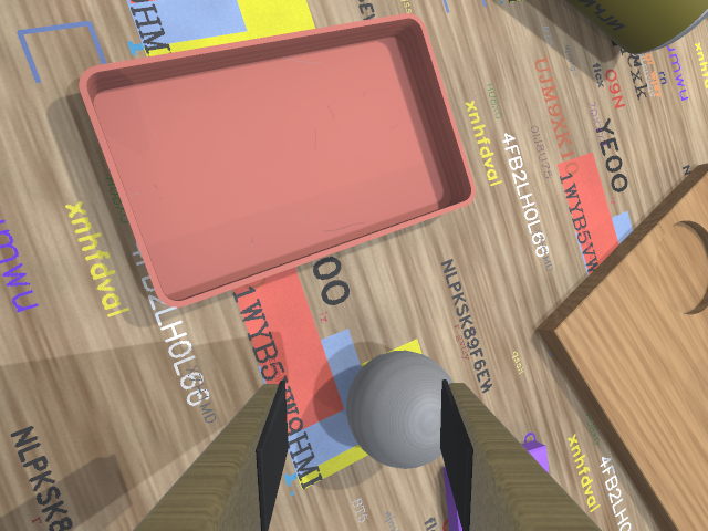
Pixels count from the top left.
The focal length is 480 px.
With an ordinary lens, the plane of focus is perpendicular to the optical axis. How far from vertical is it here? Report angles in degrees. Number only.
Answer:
69
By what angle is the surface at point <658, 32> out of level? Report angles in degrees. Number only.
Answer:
81
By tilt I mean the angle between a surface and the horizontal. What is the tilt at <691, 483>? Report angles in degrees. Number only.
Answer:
0
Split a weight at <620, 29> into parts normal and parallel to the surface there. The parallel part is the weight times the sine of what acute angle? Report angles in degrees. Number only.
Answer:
75
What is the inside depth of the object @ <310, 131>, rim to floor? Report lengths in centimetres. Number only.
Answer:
1.4
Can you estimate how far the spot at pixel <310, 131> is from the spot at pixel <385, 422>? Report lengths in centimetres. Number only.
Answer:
10.7
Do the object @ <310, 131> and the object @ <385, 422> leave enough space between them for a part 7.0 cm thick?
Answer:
no
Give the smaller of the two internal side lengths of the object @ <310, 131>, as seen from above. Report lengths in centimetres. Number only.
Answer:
7.2
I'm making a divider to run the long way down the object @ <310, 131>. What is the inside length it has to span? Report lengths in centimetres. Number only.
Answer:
11.9
